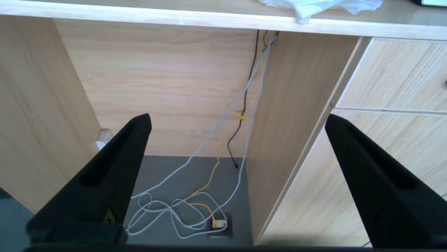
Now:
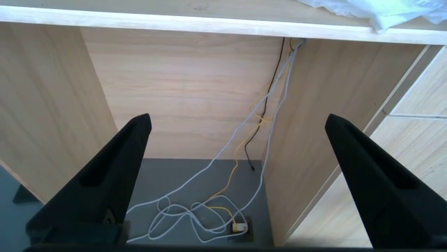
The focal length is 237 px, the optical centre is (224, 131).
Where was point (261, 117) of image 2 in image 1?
[240, 114]
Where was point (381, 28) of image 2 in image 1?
[301, 18]
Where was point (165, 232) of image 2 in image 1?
[145, 227]
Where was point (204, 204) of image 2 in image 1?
[185, 201]
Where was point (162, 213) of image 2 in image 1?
[143, 209]
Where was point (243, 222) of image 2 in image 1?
[223, 219]
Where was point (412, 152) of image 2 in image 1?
hidden
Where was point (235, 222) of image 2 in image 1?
[214, 219]
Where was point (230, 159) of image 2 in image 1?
[210, 156]
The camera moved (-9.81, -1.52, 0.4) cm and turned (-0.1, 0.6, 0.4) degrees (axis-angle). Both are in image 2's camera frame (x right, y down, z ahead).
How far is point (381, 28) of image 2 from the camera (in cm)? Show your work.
In image 1: (301, 18)
Lens distortion: small
Without the rotation = (301, 18) rotated by (0.1, -0.6, -0.4) degrees = (298, 17)
Shift in x = 298 - 381 = -83 px
Pixels from centre = 298 - 224 = 74 px
Depth = (focal length * move right - pixels from centre * move ahead) / shift = (237 * (-9.81) - 74 * 0.4) / (-83) = (-2324.97 - 29.6) / (-83) = -2354.57 / (-83) = 28.4 cm
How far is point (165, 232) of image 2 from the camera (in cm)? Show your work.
In image 1: (145, 227)
Lens distortion: small
Without the rotation = (145, 227) rotated by (0.1, -0.6, -0.4) degrees = (143, 227)
Shift in x = 143 - 165 = -22 px
Pixels from centre = 143 - 224 = -81 px
Depth = (focal length * move right - pixels from centre * move ahead) / shift = (237 * (-9.81) - (-81) * 0.4) / (-22) = (-2324.97 - (-32.4)) / (-22) = -2292.57 / (-22) = 104.2 cm
